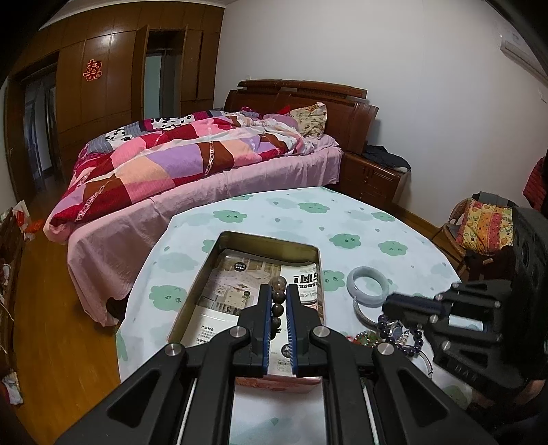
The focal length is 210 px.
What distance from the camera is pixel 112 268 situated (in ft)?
2.092

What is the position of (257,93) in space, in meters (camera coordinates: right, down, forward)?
(-0.231, -1.749, 2.149)

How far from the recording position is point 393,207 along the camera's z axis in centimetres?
163.0

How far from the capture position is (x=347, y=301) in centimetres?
28.2

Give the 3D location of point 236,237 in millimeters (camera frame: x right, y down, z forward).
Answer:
(-60, 3, 314)

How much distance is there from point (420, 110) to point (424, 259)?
5.566ft

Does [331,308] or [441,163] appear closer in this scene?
[331,308]

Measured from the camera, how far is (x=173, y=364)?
58 millimetres

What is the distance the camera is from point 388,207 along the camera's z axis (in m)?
1.504

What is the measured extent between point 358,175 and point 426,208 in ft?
2.480

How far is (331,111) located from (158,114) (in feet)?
10.277

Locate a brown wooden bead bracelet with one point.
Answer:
(278, 301)

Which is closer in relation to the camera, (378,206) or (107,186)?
(107,186)

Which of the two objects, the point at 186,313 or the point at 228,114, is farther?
the point at 228,114

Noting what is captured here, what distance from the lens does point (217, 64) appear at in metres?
2.522

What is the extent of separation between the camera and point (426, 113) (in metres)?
1.217

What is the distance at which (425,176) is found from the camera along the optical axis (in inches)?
57.95

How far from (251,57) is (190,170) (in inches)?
98.13
